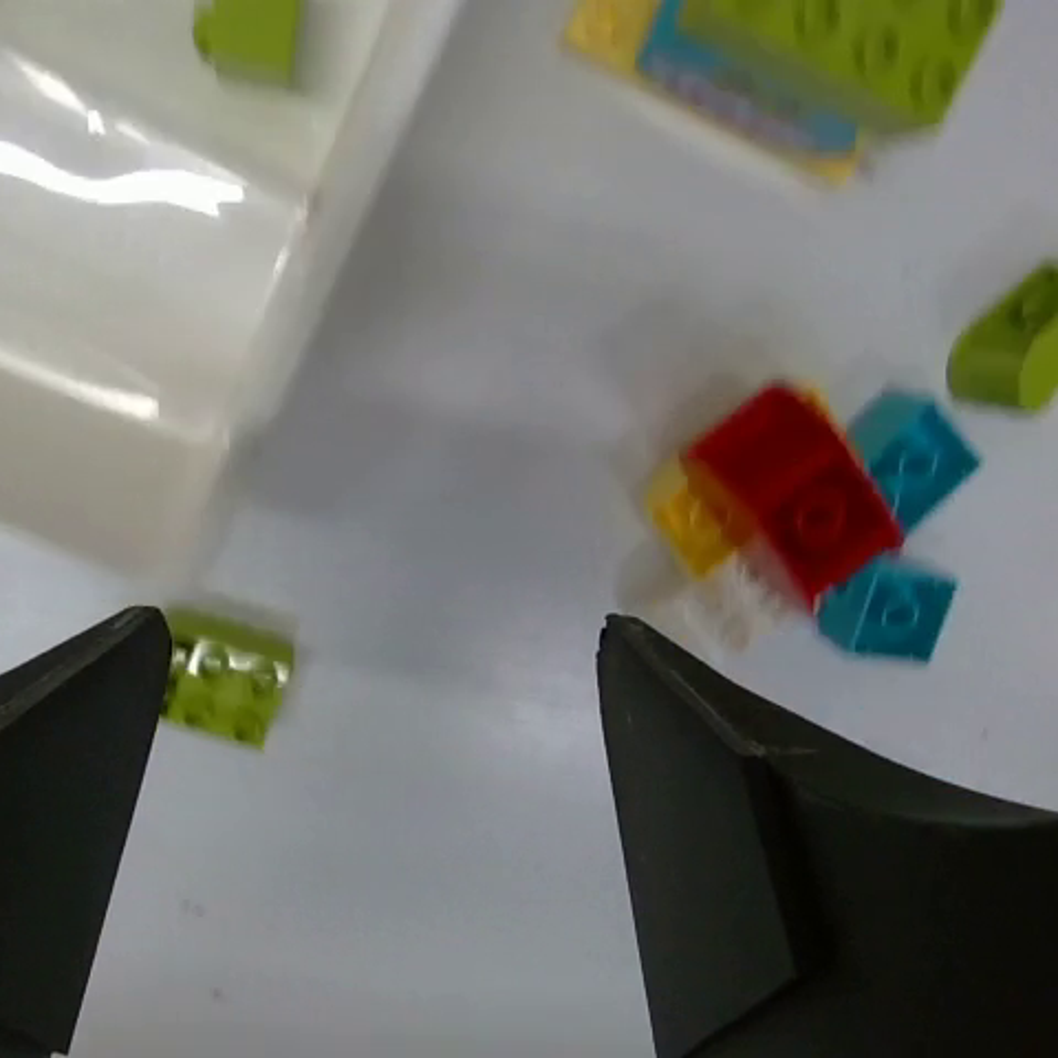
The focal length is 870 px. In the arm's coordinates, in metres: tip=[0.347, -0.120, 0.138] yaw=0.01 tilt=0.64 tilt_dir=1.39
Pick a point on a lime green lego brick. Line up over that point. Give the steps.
Lime green lego brick: at (1039, 340)
Going straight down, the gripper lands at: (331, 485)
Offset right in the picture ≈ 0.209 m
Offset up in the picture ≈ 0.048 m
Picture right, in the arm's axes = (cos(yaw), sin(yaw)) = (cos(0.01), sin(0.01)) = (1.000, 0.010)
Picture up, in the arm's axes = (-sin(yaw), cos(yaw)) = (-0.010, 1.000)
Move = offset right * picture right + offset up * picture up = 0.209 * (1.000, 0.010) + 0.048 * (-0.010, 1.000) = (0.209, 0.050) m
Goal = tip + move = (0.347, -0.120) + (0.209, 0.050) = (0.556, -0.070) m
Length of the move = sqrt(0.209^2 + 0.050^2) = 0.215 m
Lined up already (within 0.02 m)? 0.215 >= 0.02, so no
